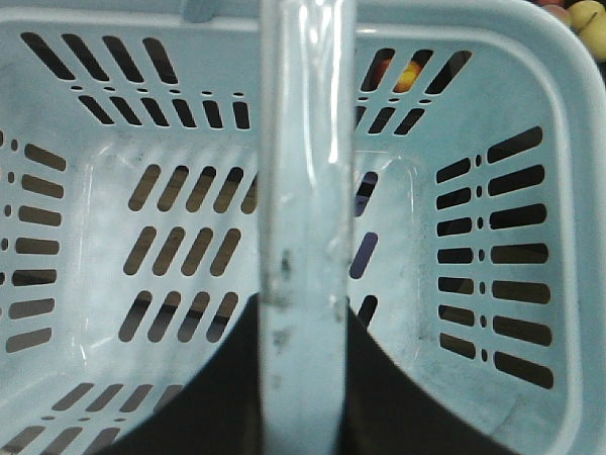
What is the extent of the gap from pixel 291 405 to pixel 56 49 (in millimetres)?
203

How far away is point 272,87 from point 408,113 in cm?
21.7

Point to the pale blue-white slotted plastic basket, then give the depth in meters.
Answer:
(66, 41), 0.213 meters

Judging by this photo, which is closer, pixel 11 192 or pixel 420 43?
pixel 420 43

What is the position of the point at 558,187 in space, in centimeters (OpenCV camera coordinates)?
(10.1, -1.6, 20.1)

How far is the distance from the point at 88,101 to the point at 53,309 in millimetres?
126

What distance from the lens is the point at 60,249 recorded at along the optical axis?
1.008 feet

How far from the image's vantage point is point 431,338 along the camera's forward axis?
31.1 cm

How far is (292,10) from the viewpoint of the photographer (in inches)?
3.15

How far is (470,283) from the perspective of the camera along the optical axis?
11.03 inches

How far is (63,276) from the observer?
12.23 inches

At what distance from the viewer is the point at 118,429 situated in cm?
26.1

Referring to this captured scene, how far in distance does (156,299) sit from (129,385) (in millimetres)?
52

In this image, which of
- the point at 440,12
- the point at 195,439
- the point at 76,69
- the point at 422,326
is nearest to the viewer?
the point at 195,439

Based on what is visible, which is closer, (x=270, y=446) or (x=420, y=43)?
(x=270, y=446)

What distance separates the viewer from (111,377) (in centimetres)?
30.7

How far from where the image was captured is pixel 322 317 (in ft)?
0.266

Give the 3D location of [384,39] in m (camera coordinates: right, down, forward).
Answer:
(0.034, -0.077, 0.204)
